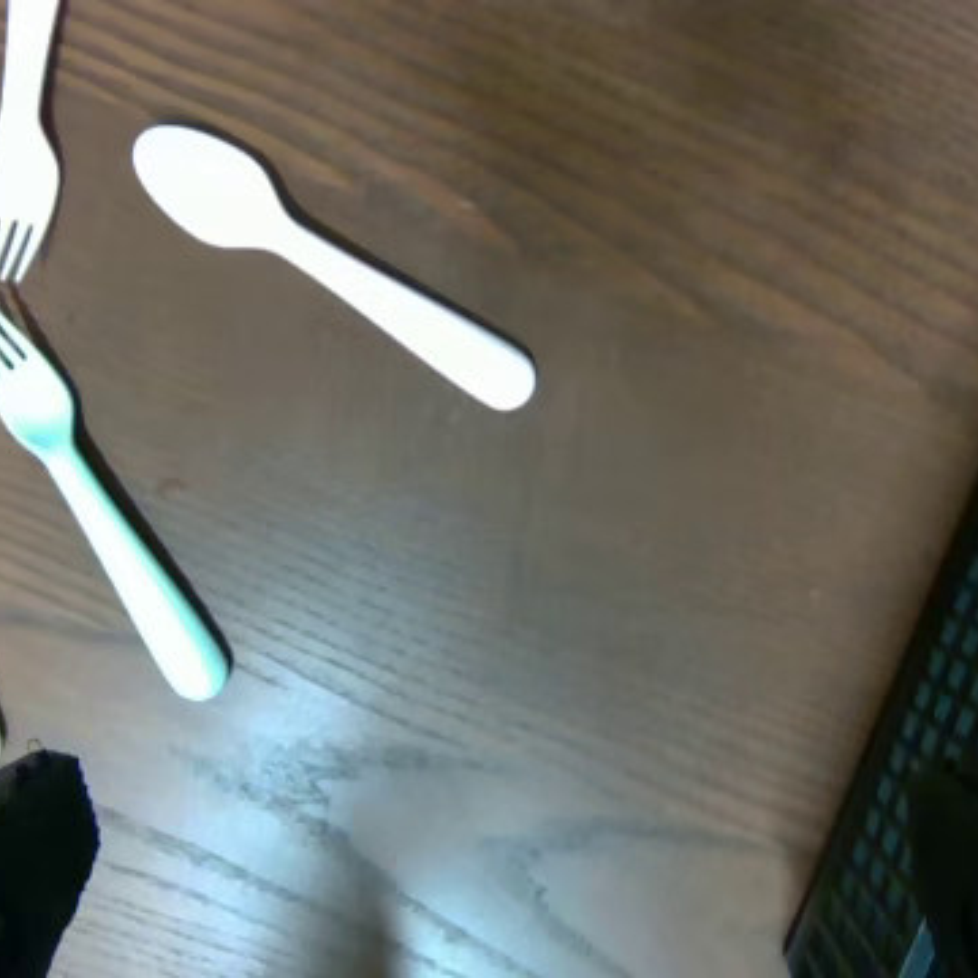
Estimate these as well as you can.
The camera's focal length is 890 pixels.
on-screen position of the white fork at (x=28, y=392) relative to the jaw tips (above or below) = above
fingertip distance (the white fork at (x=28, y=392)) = 28 centimeters
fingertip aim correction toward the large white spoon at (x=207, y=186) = 10 centimeters left; 3 centimeters up
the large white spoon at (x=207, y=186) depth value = 31 centimeters
